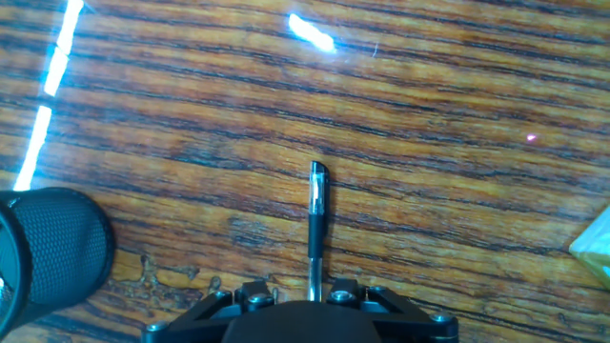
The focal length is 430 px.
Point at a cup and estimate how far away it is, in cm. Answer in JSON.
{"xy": [48, 250], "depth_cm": 23.8}
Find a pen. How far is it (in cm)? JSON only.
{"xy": [316, 224], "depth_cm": 28.8}
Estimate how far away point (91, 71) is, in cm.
30.6
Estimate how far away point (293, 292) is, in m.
0.294
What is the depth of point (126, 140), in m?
0.303
